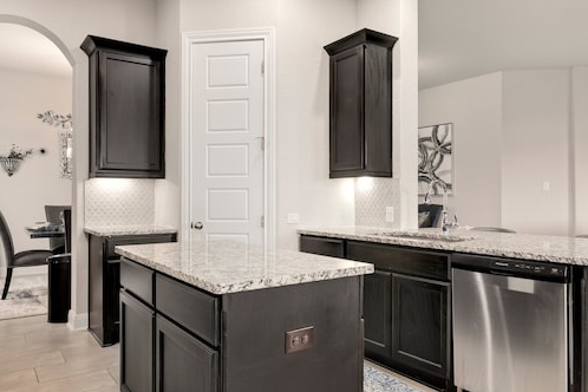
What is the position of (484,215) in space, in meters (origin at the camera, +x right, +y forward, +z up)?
(2.88, 6.88, -0.29)

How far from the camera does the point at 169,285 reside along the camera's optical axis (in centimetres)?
183

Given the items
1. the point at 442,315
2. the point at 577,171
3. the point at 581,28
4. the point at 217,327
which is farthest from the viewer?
the point at 577,171

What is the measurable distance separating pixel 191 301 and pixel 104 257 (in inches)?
91.8

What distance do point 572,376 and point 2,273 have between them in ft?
23.0

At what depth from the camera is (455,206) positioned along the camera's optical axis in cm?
722

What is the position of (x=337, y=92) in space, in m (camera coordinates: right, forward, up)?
(0.38, 4.05, 0.92)

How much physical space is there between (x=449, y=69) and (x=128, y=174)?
486 centimetres

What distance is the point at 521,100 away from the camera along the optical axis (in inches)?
264

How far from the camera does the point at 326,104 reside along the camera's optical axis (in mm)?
4159

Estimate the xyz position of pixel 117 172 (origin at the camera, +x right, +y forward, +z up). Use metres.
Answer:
(-1.57, 4.08, 0.20)

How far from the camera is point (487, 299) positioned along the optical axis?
246 cm

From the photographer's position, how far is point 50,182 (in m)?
6.95

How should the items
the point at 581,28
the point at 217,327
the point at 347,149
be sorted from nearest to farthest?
the point at 217,327 < the point at 347,149 < the point at 581,28

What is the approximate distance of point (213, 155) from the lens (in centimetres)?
396

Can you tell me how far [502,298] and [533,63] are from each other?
203 inches

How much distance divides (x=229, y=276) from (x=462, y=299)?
1.58 meters

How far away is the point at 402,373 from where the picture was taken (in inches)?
120

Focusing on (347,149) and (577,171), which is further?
(577,171)

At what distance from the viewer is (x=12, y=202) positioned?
6.67 metres

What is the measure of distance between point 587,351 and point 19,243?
7.05 meters

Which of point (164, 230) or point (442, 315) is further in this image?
point (164, 230)

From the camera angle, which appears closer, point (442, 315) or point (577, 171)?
point (442, 315)
